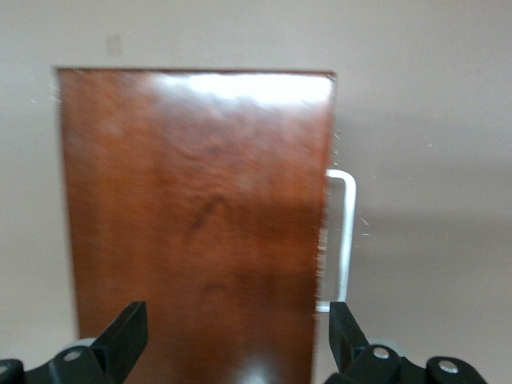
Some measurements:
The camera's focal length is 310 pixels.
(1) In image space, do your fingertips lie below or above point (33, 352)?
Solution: Above
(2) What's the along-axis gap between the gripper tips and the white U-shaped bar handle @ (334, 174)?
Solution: 33.0 centimetres
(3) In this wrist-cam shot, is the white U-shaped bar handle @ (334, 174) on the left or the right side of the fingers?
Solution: Right
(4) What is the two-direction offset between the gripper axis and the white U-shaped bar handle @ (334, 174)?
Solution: 12.9 centimetres right, then 6.7 centimetres up
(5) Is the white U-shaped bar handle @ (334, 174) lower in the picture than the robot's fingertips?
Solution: No
